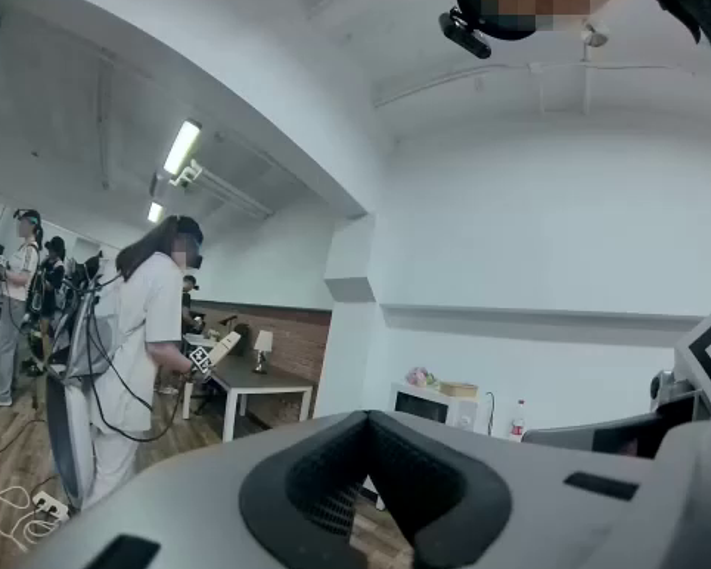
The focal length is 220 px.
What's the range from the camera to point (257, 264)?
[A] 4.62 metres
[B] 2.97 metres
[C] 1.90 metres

B

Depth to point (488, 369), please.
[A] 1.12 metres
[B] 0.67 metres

A

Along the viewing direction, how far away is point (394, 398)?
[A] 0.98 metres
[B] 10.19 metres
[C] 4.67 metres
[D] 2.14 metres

A

